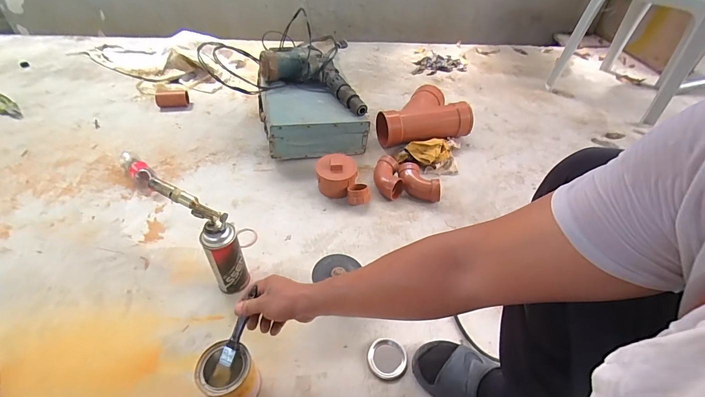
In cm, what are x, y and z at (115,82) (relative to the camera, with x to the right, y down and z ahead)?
(-92.9, -45.2, 134.6)

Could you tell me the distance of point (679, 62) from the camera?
1002mm

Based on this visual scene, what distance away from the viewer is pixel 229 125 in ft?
3.820

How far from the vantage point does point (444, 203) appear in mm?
919

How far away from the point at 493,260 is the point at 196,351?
0.571m

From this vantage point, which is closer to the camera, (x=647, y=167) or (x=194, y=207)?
(x=647, y=167)

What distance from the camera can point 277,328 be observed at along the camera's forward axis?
0.560 m

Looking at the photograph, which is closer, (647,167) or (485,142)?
(647,167)

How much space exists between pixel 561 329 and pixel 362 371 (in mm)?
352

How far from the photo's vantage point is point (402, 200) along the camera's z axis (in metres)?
0.921

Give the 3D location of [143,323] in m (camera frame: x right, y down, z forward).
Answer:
(-0.409, 0.245, 0.673)

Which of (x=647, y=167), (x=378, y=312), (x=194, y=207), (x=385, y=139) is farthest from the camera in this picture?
(x=385, y=139)

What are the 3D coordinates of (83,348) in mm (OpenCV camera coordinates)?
(-491, 273, 627)

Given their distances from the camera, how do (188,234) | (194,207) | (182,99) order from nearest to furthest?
(194,207), (188,234), (182,99)

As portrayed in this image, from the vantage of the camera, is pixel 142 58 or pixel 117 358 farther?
pixel 142 58

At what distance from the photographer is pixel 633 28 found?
4.067 feet

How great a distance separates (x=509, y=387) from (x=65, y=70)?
1833 millimetres

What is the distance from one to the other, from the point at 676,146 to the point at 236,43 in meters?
1.796

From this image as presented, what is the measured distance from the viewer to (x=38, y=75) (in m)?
1.349

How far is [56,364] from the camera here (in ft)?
1.984

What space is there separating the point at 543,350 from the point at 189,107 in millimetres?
1268

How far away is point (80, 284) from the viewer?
2.393 feet

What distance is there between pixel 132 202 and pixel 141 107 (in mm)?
508
